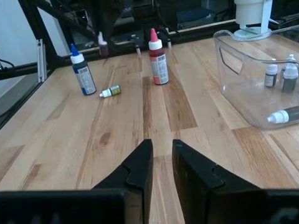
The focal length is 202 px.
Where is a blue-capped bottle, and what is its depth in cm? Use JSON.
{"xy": [83, 74], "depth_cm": 46.7}
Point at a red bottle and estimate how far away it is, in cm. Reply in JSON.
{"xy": [158, 60], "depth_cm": 43.5}
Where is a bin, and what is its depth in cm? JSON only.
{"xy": [253, 93], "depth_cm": 30.0}
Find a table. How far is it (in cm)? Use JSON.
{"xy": [129, 131], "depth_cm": 34.3}
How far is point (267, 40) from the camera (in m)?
0.57
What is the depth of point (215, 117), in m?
0.33
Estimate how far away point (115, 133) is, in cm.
34.7
